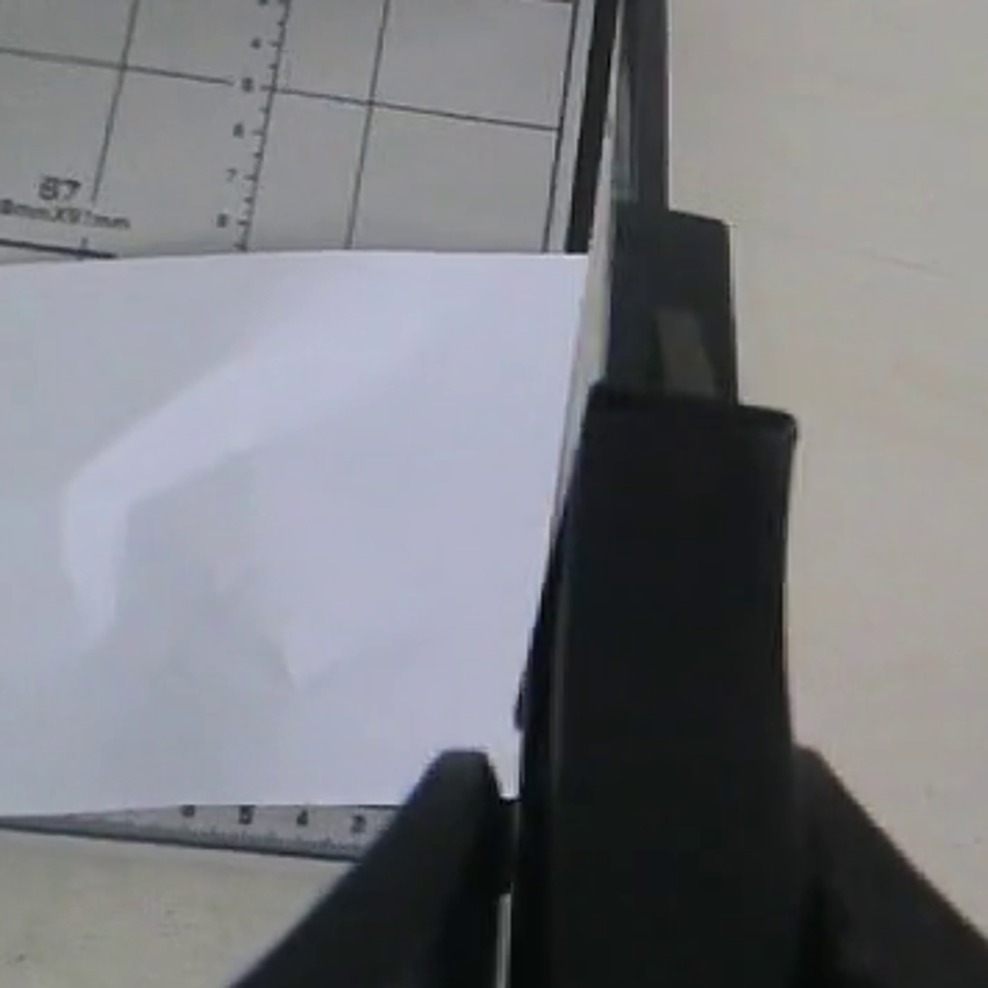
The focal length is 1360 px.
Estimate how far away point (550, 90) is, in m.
0.29
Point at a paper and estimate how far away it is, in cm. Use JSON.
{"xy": [223, 503], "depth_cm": 25.8}
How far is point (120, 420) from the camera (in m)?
0.26
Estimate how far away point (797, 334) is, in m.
0.32
